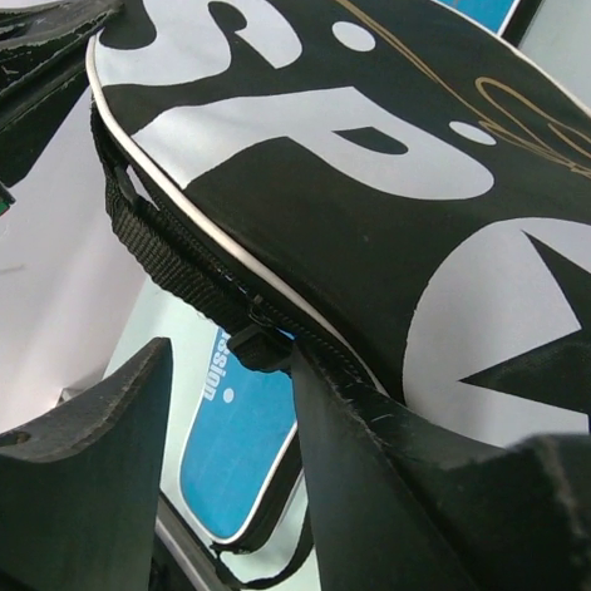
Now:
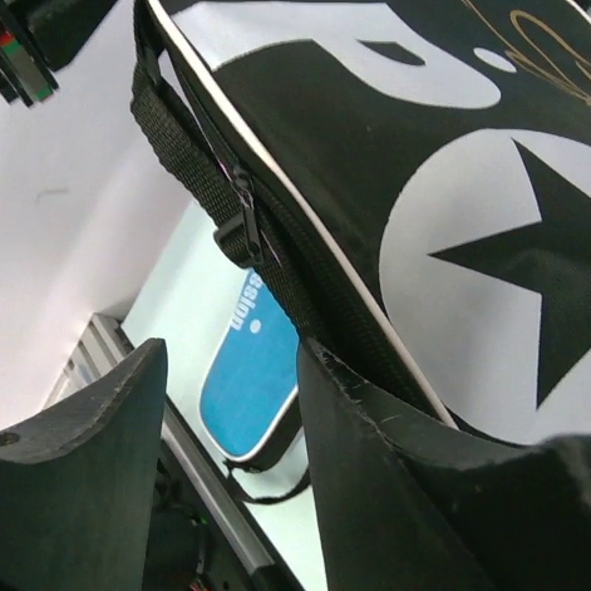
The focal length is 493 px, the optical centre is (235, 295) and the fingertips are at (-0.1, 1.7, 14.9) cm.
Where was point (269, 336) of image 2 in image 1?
[243, 405]
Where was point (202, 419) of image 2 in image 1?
[184, 498]
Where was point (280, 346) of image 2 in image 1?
[256, 414]
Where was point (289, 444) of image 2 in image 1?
[279, 516]
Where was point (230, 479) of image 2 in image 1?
[219, 564]
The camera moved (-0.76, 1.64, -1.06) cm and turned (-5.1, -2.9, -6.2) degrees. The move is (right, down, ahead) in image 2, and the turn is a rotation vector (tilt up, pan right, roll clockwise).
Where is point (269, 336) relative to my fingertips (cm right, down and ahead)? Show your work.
In image 1: (243, 405)
Lens distortion: small
Without the rotation = (243, 405) rotated by (5.1, 2.9, 6.2) degrees = (258, 361)
Disparity in y = 361 − 336 = 25 px
Pixels from centre = 361 − 295 = 66 px
Depth = (focal length × move down − pixels from centre × move ahead) ÷ disparity = (493 × 1.64 − 66 × (-1.06)) ÷ 25 = (808.52 − (-69.96)) ÷ 25 = 878.48 ÷ 25 = 35.1 cm
Right of the camera = (x − centre x) × depth ÷ focal length = (269 − 235) × 35.1 ÷ 493 = 2.4 cm
Down from the camera = (y − centre y) × depth ÷ focal length = (336 − 295) × 35.1 ÷ 493 = 2.9 cm
From the fingertips = (right, down, depth) − fingertips = (2.4, 2.9, 35.1) − (-0.1, 1.7, 14.9) = (2.5, 1.2, 20.2) cm
Is that point where the fingertips would close? no
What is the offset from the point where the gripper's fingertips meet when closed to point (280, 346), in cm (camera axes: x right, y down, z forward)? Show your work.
In image 1: (256, 414)
Lens distortion: small
Without the rotation = (256, 414) rotated by (5.1, 2.9, 6.2) degrees = (270, 372)
Disparity in y = 372 − 346 = 26 px
Pixels from centre = 372 − 295 = 77 px
Depth = (focal length × move down − pixels from centre × move ahead) ÷ disparity = (493 × 1.64 − 77 × (-1.06)) ÷ 26 = (808.52 − (-81.62)) ÷ 26 = 890.14 ÷ 26 = 34.2 cm
Right of the camera = (x − centre x) × depth ÷ focal length = (280 − 235) × 34.2 ÷ 493 = 3.1 cm
Down from the camera = (y − centre y) × depth ÷ focal length = (346 − 295) × 34.2 ÷ 493 = 3.5 cm
From the fingertips = (right, down, depth) − fingertips = (3.1, 3.5, 34.2) − (-0.1, 1.7, 14.9) = (3.2, 1.8, 19.3) cm
Is that point where the fingertips would close? no
